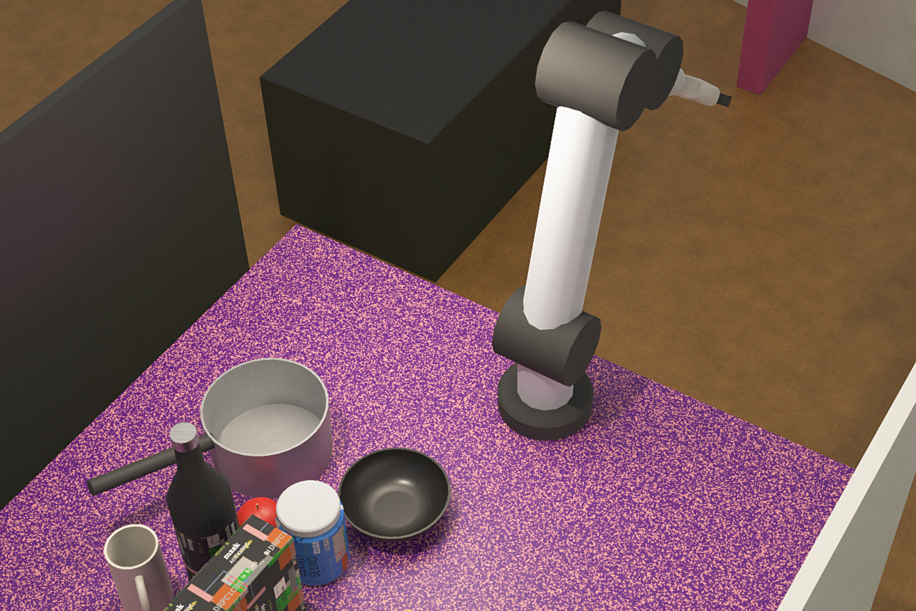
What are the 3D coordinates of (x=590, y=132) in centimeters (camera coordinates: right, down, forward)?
(15.7, -20.6, 173.9)

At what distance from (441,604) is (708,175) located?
2.031 meters

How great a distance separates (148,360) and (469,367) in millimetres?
571

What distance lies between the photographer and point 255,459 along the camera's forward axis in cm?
188.2

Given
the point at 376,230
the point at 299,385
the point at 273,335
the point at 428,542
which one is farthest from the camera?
the point at 376,230

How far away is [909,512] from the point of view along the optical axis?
290.3 centimetres

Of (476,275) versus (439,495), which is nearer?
(439,495)

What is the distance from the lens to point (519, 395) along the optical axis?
6.600 feet

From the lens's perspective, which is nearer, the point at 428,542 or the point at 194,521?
the point at 194,521

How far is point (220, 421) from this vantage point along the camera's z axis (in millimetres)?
2011

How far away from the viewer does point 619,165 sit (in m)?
3.657

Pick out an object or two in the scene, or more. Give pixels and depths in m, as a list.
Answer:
- jar (315, 530): 1.767 m
- pot (254, 425): 2.030 m

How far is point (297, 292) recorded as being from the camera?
221.5 centimetres

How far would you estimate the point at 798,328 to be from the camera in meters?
3.256

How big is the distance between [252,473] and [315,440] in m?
0.093

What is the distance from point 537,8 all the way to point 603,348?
81.8 centimetres

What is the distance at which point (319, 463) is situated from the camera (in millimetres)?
1953

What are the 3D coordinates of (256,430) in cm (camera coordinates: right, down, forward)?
(-28.0, 17.3, 202.4)
